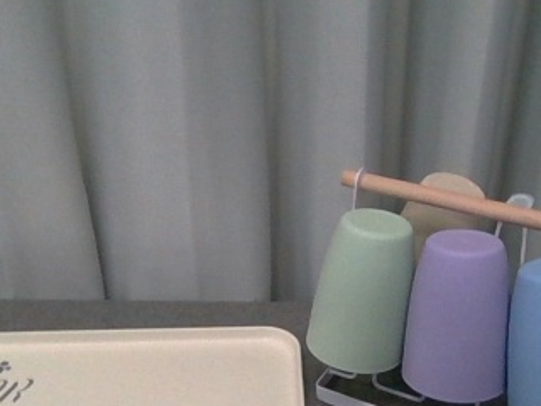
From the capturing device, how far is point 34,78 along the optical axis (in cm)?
60.6

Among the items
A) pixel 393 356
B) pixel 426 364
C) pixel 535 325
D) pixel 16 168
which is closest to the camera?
pixel 535 325

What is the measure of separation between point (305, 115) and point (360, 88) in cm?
5.9

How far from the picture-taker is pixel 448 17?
605 mm

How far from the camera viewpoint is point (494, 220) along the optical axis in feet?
1.553

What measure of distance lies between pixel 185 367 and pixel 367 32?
13.01 inches

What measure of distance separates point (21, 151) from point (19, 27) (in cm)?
11.0

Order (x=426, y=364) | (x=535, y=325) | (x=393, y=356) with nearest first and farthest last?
(x=535, y=325) → (x=426, y=364) → (x=393, y=356)

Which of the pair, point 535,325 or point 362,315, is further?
point 362,315

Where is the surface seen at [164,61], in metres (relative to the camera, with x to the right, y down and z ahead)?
(-0.090, -0.120, 0.597)

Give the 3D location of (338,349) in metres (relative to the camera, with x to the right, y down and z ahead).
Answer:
(0.050, 0.107, 0.483)

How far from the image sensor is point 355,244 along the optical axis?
1.513ft

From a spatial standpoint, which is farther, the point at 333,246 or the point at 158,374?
the point at 158,374

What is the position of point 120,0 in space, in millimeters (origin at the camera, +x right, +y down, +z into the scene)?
(-123, -166, 582)

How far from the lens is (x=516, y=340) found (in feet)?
1.385

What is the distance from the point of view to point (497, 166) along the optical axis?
0.660 m

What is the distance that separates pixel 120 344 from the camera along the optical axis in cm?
62.9

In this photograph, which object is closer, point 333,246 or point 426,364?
point 426,364

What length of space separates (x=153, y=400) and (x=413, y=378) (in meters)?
0.224

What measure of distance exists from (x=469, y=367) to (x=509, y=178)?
11.55 inches

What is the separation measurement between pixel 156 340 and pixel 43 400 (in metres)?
0.118

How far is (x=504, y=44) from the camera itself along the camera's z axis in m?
0.599

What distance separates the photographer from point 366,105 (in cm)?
61.0
